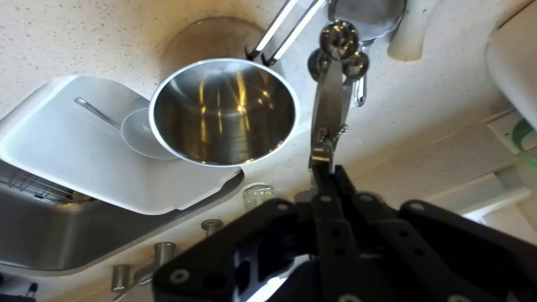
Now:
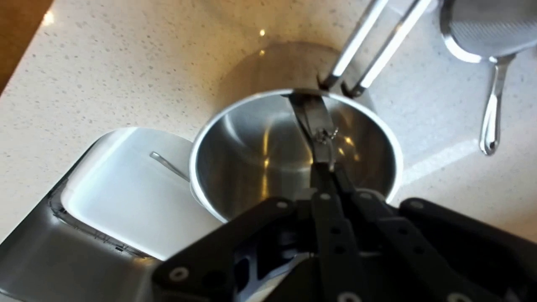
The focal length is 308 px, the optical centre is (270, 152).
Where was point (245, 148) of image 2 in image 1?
[186, 99]
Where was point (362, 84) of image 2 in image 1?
[276, 56]
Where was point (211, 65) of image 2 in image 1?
[158, 27]
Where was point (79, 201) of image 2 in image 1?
[11, 145]
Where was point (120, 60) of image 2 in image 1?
[73, 16]
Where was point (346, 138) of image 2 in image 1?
[264, 92]
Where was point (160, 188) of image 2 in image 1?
[89, 133]
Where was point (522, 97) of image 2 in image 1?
[379, 68]
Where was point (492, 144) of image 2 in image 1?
[361, 98]
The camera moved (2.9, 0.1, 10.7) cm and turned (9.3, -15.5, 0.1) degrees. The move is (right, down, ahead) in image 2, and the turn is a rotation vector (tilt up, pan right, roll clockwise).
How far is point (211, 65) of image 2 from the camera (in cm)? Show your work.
Same point in image 1: (158, 27)
Lens distortion: small
Without the rotation = (158, 27) rotated by (-9.3, 15.5, -0.1) degrees = (249, 88)
Parallax in x = 249 − 211 = 38 px
Pixels from centre = 249 − 270 = -21 px
Depth = (focal length × move right − pixels from centre × move ahead) ÷ parallax = (308 × 2.9 − (-21) × 10.7) ÷ 38 = (893.2 − (-224.7)) ÷ 38 = 1117.9 ÷ 38 = 29.4 cm
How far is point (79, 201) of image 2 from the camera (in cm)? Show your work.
Same point in image 1: (11, 145)
Lens distortion: small
Without the rotation = (11, 145) rotated by (-9.3, 15.5, -0.1) degrees = (128, 193)
Parallax in x = 128 − 79 = 49 px
Pixels from centre = 128 − 270 = -142 px
Depth = (focal length × move right − pixels from centre × move ahead) ÷ parallax = (308 × 2.9 − (-142) × 10.7) ÷ 49 = (893.2 − (-1519.4)) ÷ 49 = 2412.6 ÷ 49 = 49.2 cm
